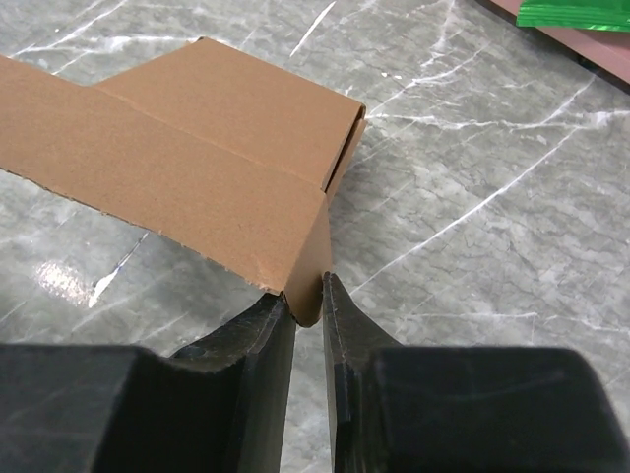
required lateral move for the box at (207, 147): left
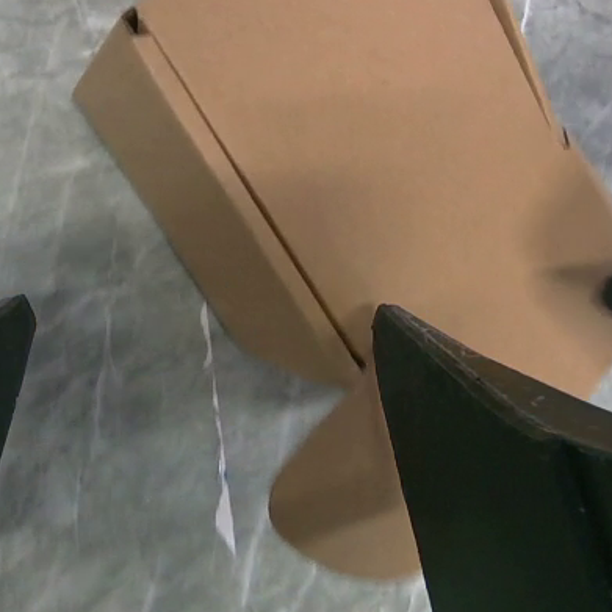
required lateral move for the box at (321, 108): right
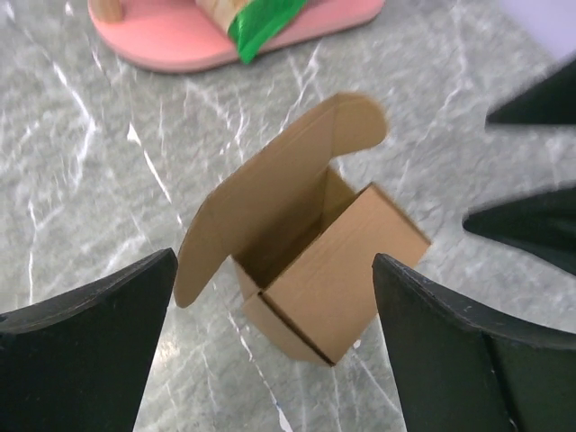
required lateral move for the box at (302, 238): right
